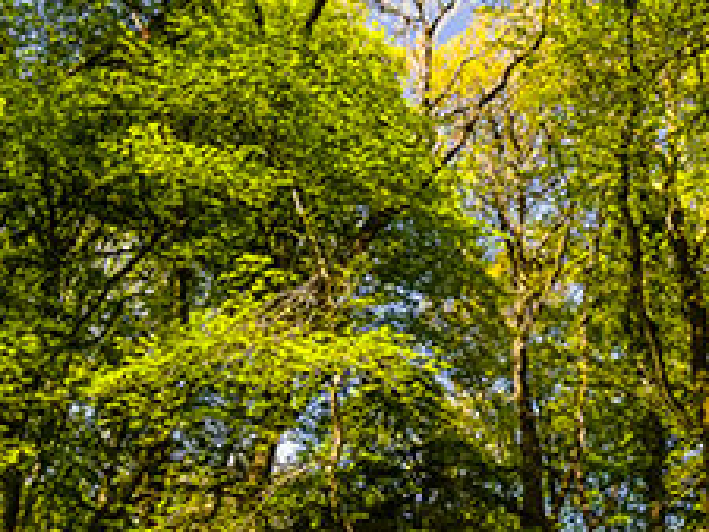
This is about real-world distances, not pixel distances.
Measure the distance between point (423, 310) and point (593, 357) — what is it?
10.2 ft

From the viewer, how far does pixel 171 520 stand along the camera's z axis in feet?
30.5

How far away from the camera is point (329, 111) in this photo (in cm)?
1378

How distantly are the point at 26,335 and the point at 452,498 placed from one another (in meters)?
5.58

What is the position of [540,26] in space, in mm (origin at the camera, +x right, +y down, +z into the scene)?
(2936, -3771, 17175)

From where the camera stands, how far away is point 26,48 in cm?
1549

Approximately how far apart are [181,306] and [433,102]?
5340mm

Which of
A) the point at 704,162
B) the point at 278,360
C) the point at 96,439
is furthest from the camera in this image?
the point at 96,439

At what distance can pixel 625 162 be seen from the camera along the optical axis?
39.1ft

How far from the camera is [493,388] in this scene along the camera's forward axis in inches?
730

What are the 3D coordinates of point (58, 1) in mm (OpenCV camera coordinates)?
(-4318, -3836, 15740)

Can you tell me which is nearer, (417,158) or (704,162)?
(704,162)

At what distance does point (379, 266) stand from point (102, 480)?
476 centimetres

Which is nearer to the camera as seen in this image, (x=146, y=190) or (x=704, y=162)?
(x=704, y=162)

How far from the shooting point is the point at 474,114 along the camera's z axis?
17.4 m

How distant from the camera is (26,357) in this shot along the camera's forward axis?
12584 mm

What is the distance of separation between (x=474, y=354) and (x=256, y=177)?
16.3 ft

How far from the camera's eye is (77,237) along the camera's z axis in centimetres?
1473

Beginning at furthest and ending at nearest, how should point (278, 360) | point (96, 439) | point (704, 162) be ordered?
point (96, 439) → point (704, 162) → point (278, 360)

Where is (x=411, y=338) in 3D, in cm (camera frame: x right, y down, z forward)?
(73, 95, 1384)

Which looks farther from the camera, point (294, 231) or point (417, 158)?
point (417, 158)

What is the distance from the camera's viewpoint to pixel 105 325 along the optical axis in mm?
15080

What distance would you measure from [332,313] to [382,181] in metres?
5.43
